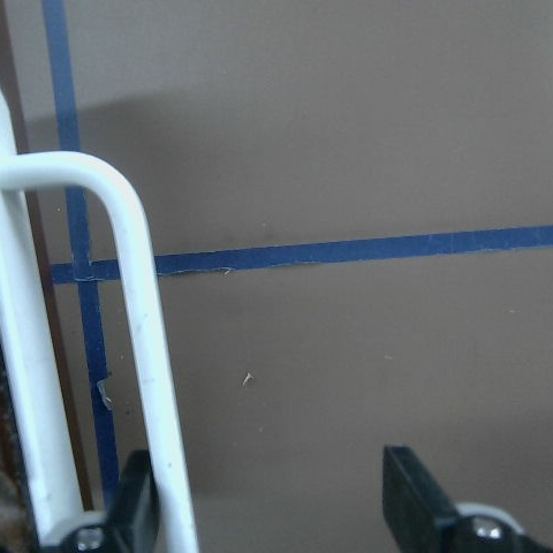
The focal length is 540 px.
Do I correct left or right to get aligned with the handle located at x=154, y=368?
left
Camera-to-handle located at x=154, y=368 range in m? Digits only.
0.129
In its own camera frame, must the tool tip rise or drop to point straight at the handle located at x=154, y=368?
up
